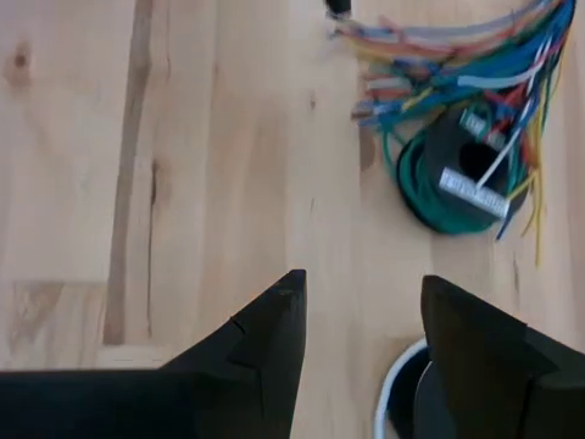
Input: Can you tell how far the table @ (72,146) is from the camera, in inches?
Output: Close to 8.3 inches.
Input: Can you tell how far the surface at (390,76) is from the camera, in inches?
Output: Close to 9.6 inches.
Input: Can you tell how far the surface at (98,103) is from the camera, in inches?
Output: Close to 8.6 inches.
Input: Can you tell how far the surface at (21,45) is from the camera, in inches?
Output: Close to 8.5 inches.
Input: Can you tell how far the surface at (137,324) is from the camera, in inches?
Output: Close to 7.9 inches.
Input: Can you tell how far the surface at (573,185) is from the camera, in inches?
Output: Close to 10.1 inches.
